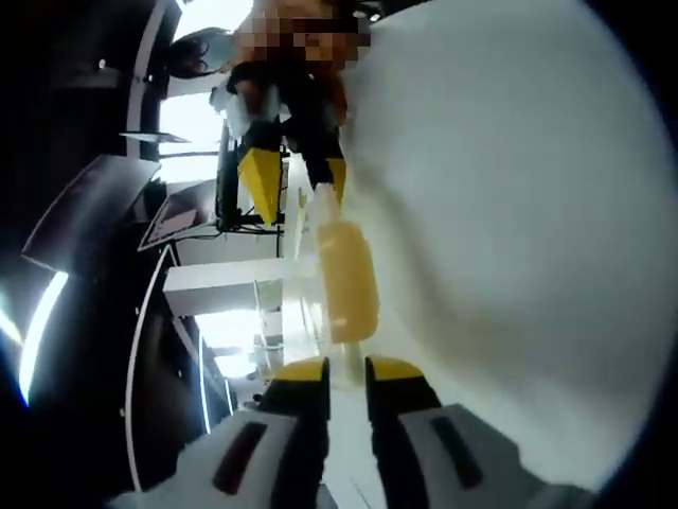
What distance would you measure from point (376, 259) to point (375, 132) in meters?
0.094

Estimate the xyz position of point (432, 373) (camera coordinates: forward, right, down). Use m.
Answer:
(0.110, 0.053, 0.071)

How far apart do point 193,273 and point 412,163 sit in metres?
4.672

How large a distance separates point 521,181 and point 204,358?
21.551 feet

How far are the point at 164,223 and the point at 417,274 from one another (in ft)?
2.202

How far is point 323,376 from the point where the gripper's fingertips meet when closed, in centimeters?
4.5

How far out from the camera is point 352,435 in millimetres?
224

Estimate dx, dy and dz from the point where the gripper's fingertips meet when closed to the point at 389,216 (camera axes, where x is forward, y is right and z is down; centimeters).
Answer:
(1.7, 3.3, -7.4)

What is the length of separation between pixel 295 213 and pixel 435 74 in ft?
1.042

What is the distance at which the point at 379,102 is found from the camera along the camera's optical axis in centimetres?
13.3

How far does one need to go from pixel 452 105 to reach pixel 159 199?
4.966m

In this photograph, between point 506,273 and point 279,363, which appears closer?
point 506,273

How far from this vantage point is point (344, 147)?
18.9 centimetres

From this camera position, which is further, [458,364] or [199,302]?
[199,302]

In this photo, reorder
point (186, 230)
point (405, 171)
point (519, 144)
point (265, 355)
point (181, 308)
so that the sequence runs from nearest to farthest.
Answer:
point (519, 144), point (405, 171), point (186, 230), point (265, 355), point (181, 308)

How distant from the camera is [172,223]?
0.482m

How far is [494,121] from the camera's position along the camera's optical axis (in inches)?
2.57

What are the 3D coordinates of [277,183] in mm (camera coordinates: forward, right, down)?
(133, -42, -44)

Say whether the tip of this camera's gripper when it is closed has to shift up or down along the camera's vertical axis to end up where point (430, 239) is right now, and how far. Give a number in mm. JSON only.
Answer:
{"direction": "up", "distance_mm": 58}

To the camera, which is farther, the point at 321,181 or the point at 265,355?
the point at 265,355

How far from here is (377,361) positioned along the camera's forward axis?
0.098 metres

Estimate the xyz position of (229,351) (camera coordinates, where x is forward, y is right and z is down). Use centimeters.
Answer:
(504.4, -308.7, 266.1)

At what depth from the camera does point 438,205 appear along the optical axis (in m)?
0.104

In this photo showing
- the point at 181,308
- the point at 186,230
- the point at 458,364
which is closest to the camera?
the point at 458,364

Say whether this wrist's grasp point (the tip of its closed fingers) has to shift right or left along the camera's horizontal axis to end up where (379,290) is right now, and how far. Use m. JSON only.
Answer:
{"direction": "right", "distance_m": 0.029}

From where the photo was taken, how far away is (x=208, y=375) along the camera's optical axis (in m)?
4.481

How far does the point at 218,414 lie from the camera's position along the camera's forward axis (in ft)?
13.243
